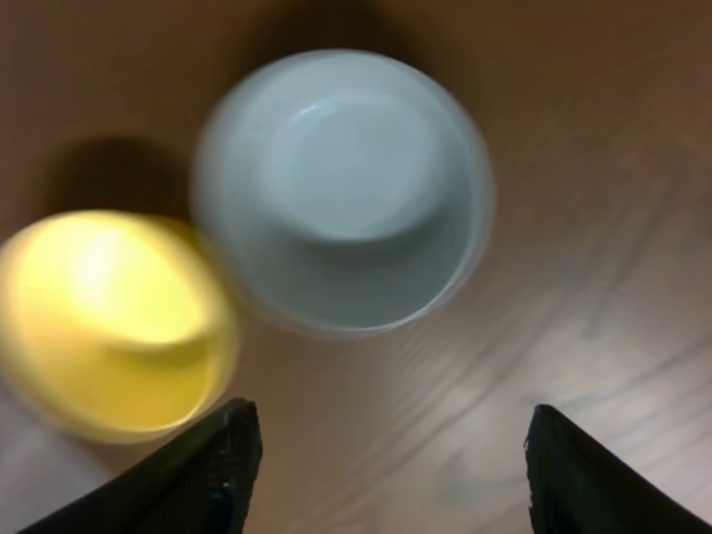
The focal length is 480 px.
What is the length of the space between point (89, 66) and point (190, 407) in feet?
0.58

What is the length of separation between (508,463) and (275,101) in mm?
233

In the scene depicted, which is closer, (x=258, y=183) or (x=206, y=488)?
(x=206, y=488)

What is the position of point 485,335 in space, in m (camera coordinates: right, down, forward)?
(0.069, 0.036, 0.250)

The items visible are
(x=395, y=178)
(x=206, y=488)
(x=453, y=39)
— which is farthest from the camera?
(x=395, y=178)

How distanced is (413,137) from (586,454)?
0.587 feet

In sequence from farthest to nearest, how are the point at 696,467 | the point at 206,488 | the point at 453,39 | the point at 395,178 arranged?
the point at 696,467, the point at 395,178, the point at 453,39, the point at 206,488

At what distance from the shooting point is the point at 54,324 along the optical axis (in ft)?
0.89

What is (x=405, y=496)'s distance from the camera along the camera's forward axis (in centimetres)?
29.0

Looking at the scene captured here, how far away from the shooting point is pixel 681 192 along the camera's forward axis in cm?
21.2

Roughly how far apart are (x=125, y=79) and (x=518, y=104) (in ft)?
0.62

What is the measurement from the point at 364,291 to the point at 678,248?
0.15m

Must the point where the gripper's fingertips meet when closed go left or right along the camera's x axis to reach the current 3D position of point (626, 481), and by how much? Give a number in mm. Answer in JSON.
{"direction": "right", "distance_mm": 31}

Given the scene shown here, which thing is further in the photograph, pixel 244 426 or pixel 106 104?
pixel 106 104

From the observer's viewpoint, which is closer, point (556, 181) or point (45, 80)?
point (556, 181)

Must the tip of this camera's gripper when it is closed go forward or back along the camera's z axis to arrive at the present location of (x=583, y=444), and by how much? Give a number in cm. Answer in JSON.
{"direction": "back", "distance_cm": 2.1}

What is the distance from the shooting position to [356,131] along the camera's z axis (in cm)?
22.9

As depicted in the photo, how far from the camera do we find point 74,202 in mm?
265

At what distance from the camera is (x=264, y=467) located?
0.30 m

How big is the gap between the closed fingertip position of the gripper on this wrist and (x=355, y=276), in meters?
0.15

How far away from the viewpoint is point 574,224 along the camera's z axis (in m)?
0.23

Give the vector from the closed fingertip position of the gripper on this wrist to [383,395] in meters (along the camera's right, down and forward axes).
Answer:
(0.010, 0.038, 0.176)

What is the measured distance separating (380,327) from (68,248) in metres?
0.17

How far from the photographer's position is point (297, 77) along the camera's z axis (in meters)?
0.22

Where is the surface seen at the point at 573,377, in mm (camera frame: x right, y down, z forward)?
(116, 59, 249)

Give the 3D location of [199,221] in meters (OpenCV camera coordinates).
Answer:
(-0.081, -0.024, 0.257)

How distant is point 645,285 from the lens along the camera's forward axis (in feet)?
0.75
